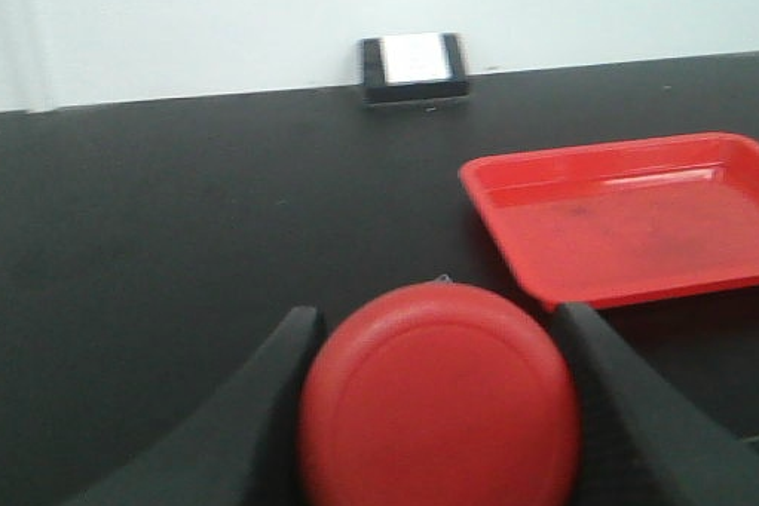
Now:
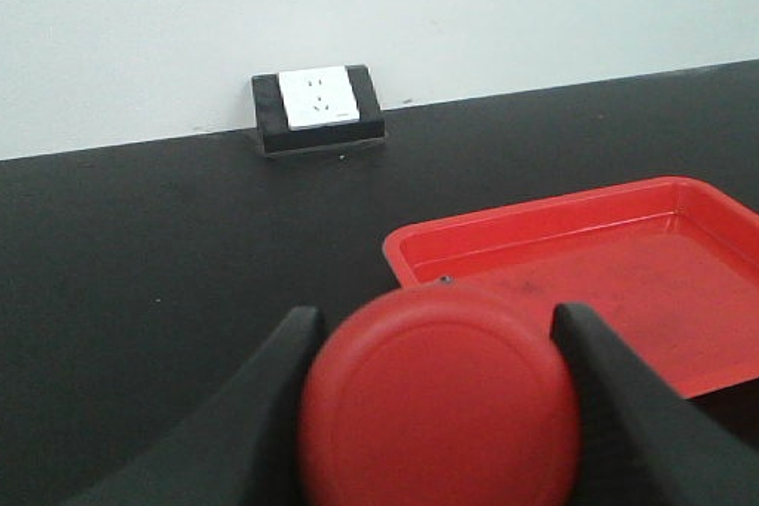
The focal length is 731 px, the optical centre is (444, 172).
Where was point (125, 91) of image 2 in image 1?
[257, 47]
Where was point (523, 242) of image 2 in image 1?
[581, 178]
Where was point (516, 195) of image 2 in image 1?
[579, 144]
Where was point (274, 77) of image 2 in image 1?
[378, 41]
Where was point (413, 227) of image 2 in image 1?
[487, 159]
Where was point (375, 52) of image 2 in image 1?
[467, 23]
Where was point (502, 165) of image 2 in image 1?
[571, 121]
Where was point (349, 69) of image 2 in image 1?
[445, 35]
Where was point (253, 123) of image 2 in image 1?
[359, 80]
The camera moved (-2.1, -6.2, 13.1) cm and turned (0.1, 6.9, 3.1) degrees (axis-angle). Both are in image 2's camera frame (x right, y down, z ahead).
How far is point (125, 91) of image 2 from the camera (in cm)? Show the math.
Match in image 1: (257, 47)
Lens distortion: small
With the camera's turn undone = (257, 47) rotated by (-0.1, -6.9, -3.1) degrees = (153, 56)
Shift in y = 56 - 91 = -35 px
Pixels from centre = 56 - 172 = -116 px
Depth = (focal length · move down - pixels from centre · move ahead) / shift = (731 · (-6.2) - (-116) · 13.1) / (-35) = (-4532.2 - (-1519.6)) / (-35) = -3012.6 / (-35) = 86.1 cm
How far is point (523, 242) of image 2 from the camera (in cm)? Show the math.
Match in image 1: (581, 178)
Lens distortion: small
With the camera's turn undone = (581, 178) rotated by (-0.1, -6.9, -3.1) degrees = (492, 174)
Shift in y = 174 - 242 = -68 px
Pixels from centre = 174 - 172 = 2 px
Depth = (focal length · move down - pixels from centre · move ahead) / shift = (731 · (-6.2) - 2 · 13.1) / (-68) = (-4532.2 - 26.2) / (-68) = -4558.4 / (-68) = 67.0 cm
